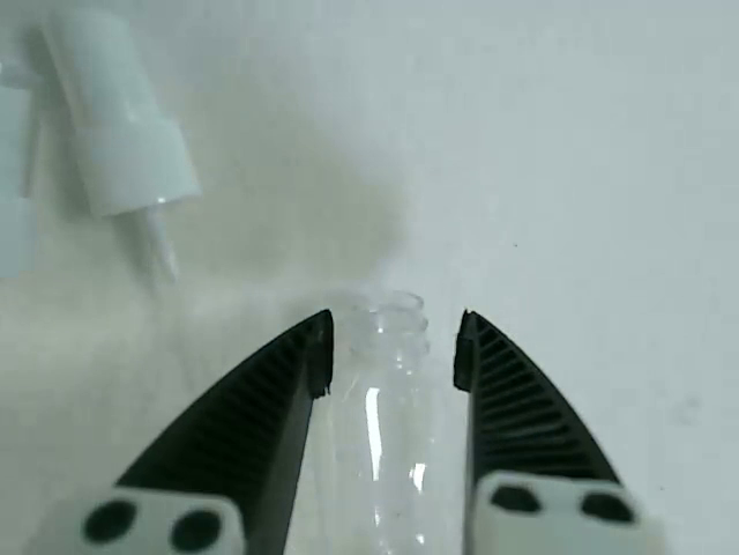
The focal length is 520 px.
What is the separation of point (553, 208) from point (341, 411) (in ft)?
0.36

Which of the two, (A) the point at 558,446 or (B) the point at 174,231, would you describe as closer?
(A) the point at 558,446

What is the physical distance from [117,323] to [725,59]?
247mm

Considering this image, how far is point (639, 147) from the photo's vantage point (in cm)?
20.5

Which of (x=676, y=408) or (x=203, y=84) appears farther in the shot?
(x=676, y=408)

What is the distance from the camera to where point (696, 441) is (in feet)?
0.79

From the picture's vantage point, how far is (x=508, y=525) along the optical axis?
0.07m

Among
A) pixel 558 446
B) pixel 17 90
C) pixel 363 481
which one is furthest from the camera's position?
pixel 363 481

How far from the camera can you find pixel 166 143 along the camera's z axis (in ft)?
0.50

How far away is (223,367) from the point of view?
0.573ft

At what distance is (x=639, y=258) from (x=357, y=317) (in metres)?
0.12

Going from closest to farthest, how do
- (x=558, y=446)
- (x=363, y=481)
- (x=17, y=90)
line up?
(x=558, y=446) → (x=17, y=90) → (x=363, y=481)

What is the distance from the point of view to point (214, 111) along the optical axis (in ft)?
0.52

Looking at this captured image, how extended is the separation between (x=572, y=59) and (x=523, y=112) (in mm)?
27

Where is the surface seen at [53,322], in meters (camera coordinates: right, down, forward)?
(-0.093, 0.015, 0.159)

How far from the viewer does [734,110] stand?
0.21 metres

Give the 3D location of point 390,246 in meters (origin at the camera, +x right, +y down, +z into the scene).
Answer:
(0.010, -0.008, 0.185)

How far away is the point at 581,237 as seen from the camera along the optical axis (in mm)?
205

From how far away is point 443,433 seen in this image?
0.20m

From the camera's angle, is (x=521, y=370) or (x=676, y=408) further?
(x=676, y=408)

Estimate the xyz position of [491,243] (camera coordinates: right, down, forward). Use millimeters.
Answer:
(48, -10, 195)

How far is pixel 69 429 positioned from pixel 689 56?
0.26m
